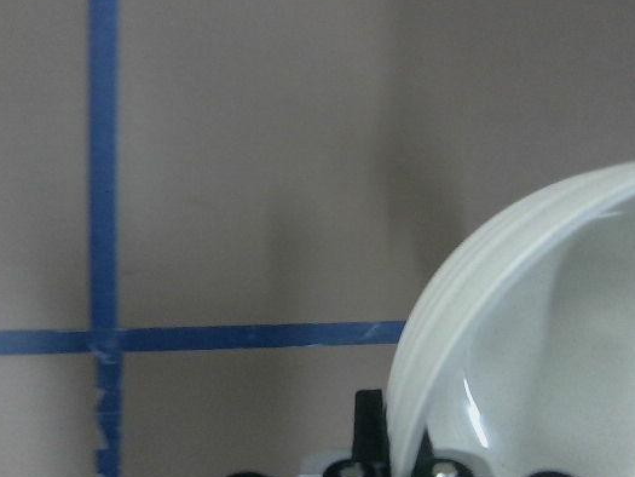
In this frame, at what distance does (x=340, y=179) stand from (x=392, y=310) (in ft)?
0.20

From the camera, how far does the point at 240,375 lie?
0.23 m

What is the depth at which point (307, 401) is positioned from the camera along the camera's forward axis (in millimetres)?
240

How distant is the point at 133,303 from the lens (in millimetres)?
221

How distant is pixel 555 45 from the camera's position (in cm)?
21.7

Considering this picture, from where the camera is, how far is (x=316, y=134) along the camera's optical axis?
0.21 m

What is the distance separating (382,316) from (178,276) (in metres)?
0.08

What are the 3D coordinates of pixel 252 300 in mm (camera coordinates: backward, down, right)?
(-227, 25, -26)

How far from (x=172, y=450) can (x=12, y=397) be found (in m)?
0.07

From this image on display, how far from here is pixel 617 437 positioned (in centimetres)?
21.4

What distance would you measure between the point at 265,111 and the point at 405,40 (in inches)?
2.35

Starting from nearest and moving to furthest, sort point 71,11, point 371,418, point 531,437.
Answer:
point 371,418, point 71,11, point 531,437

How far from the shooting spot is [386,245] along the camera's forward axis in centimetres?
22.8

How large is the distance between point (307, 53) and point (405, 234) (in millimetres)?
80

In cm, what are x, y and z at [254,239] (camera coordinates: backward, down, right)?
(-22.1, 0.0, -2.5)

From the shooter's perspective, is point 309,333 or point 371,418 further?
point 309,333

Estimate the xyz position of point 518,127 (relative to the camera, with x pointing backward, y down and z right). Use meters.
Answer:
(-0.223, -0.045, 0.081)

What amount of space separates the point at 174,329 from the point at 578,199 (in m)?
0.15

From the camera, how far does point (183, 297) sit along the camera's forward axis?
0.731 ft

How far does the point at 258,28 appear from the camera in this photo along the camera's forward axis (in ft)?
0.67

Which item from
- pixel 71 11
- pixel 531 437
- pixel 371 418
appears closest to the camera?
pixel 371 418

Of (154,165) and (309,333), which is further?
(309,333)

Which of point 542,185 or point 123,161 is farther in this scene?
point 542,185
